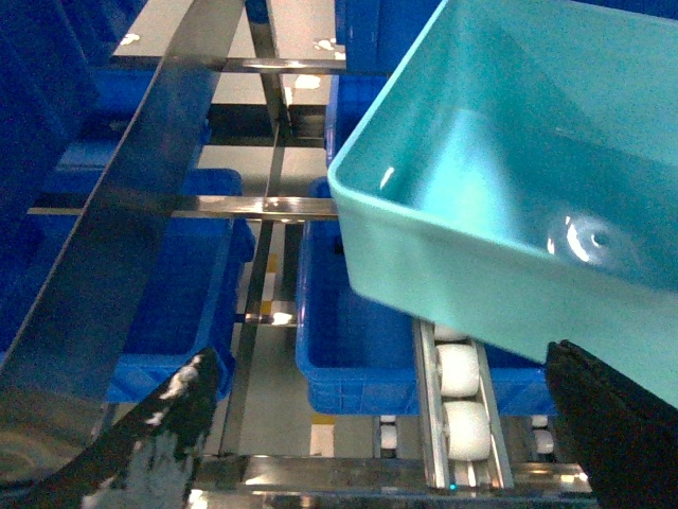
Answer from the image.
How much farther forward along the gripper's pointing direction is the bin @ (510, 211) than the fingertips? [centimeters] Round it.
25 centimeters
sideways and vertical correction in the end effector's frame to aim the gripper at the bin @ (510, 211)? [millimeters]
right by 127 millimeters, down by 71 millimeters
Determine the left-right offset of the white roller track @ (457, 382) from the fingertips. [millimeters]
right by 55 millimeters
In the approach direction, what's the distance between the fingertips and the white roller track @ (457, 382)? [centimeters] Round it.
10 centimeters
